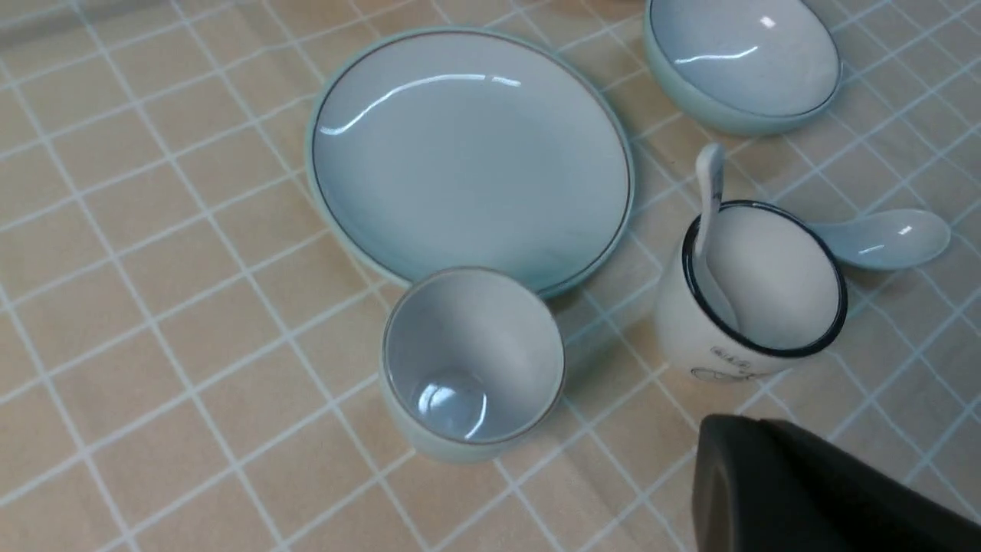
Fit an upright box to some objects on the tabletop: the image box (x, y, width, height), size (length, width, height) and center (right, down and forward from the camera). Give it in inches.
1. white cup: [379, 268, 187, 195]; [2.9, 2.8, 3.1]; [-0.5, 1.9, 11.6] in

